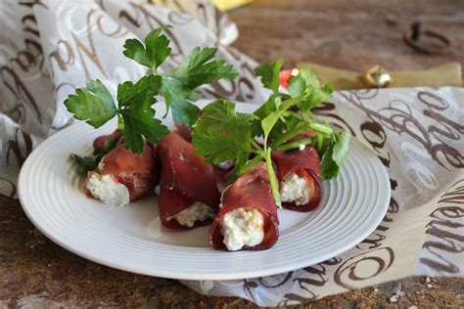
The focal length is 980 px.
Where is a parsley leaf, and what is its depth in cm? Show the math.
Position in the image: (140, 112)
Edges: (140, 79), (141, 153)
Span in the image = √((141 − 140)² + (153 − 79)²) = 74 px
Real span ≈ 4.1 cm
Depth = focal length × real span ÷ span in the image = 980 × 4.1 ÷ 74 = 54.3 cm
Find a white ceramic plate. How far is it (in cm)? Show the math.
Position in the image: (192, 247)
Edges: (24, 209), (374, 227)
Span in the image = √((374 − 24)² + (227 − 209)²) = 350 px
Real span ≈ 19.0 cm
Depth = focal length × real span ÷ span in the image = 980 × 19.0 ÷ 350 = 53.2 cm
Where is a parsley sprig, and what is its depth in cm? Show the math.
Position in the image: (149, 88)
Edges: (80, 119), (223, 61)
Span in the image = √((223 − 80)² + (119 − 61)²) = 154 px
Real span ≈ 8.6 cm
Depth = focal length × real span ÷ span in the image = 980 × 8.6 ÷ 154 = 54.7 cm
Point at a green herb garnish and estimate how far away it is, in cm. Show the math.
Position in the image: (270, 126)
Edges: (192, 140), (347, 134)
Span in the image = √((347 − 192)² + (140 − 134)²) = 155 px
Real span ≈ 8.9 cm
Depth = focal length × real span ÷ span in the image = 980 × 8.9 ÷ 155 = 56.3 cm
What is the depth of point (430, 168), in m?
0.60
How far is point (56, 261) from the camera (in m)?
0.52
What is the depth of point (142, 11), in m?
0.75
